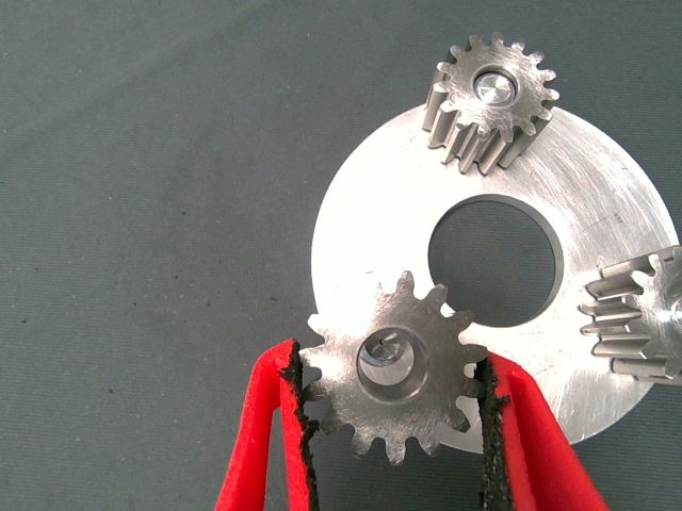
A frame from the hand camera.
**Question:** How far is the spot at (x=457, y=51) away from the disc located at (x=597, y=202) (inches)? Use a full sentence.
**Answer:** From the spot at (x=457, y=51) to the disc located at (x=597, y=202) it is 3.1 in.

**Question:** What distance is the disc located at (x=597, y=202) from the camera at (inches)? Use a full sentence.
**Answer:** From the lens, the disc located at (x=597, y=202) is about 6.2 in away.

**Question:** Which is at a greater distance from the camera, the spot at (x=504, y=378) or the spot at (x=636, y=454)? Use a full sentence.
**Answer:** As for the spot at (x=504, y=378) and the spot at (x=636, y=454), the farther away is the spot at (x=636, y=454).

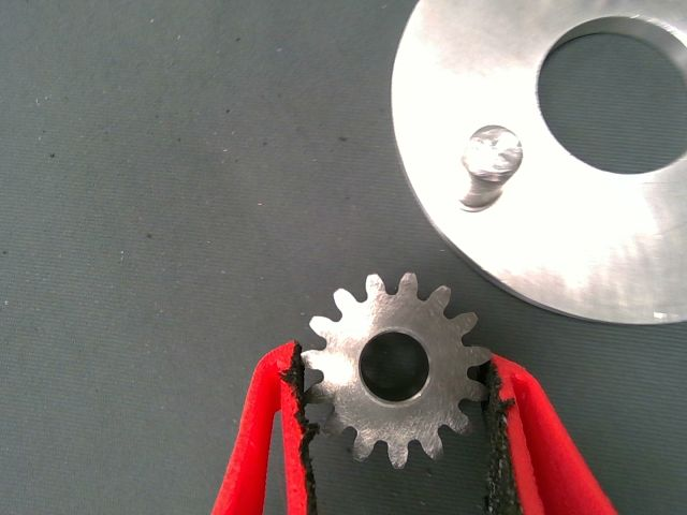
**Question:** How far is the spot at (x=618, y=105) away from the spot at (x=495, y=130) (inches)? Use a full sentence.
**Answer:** From the spot at (x=618, y=105) to the spot at (x=495, y=130) it is 2.5 in.

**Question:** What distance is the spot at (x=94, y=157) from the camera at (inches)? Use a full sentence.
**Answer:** From the lens, the spot at (x=94, y=157) is about 5.4 in away.

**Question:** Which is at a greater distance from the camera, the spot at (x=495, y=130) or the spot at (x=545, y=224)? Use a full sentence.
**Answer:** As for the spot at (x=495, y=130) and the spot at (x=545, y=224), the farther away is the spot at (x=545, y=224).

